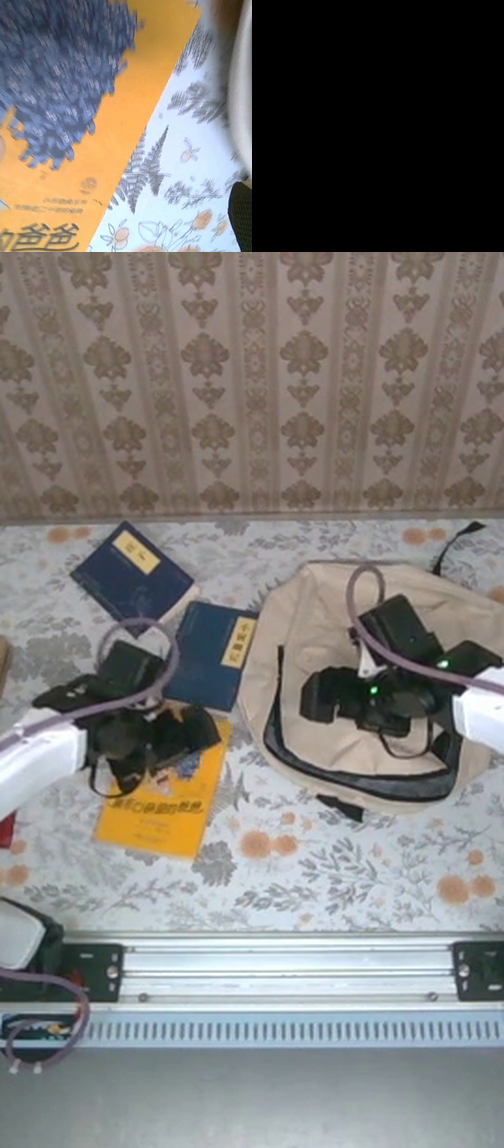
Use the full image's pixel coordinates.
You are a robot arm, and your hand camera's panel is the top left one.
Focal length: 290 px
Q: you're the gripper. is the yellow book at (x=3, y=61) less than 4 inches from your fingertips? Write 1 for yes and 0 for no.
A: 1
